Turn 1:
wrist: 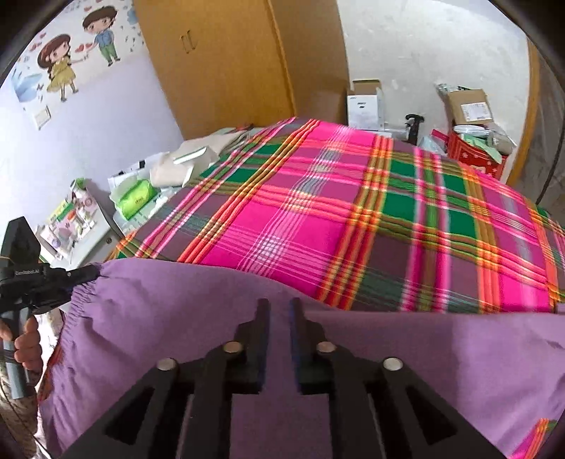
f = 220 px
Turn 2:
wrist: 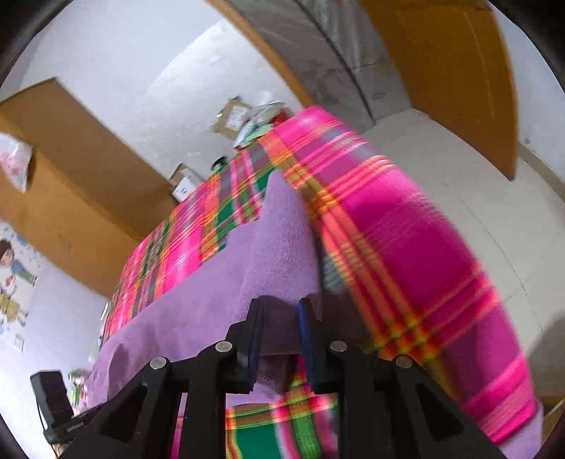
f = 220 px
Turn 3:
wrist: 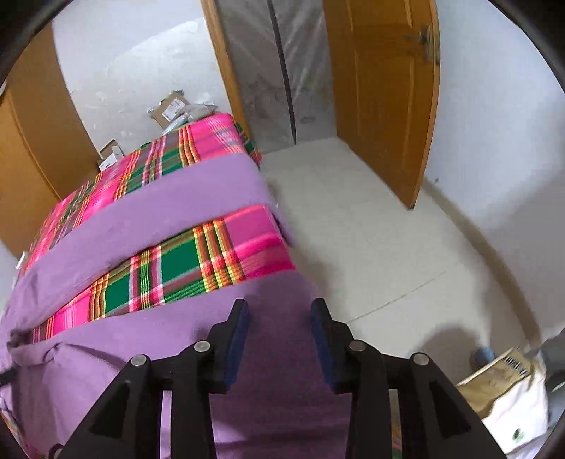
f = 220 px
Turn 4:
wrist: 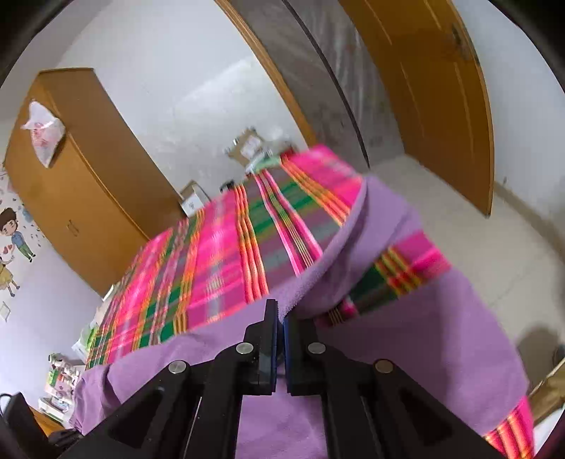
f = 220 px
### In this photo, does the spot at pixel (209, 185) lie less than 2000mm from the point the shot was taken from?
yes

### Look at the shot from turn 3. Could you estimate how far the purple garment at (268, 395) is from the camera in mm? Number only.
94

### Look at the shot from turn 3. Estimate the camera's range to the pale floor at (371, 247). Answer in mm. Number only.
983

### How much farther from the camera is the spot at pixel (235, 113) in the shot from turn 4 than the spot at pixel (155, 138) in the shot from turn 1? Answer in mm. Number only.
164

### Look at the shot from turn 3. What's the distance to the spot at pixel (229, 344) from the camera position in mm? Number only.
79

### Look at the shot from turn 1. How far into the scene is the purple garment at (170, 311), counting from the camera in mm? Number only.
155

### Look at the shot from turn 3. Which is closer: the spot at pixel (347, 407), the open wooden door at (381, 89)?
spot at pixel (347, 407)

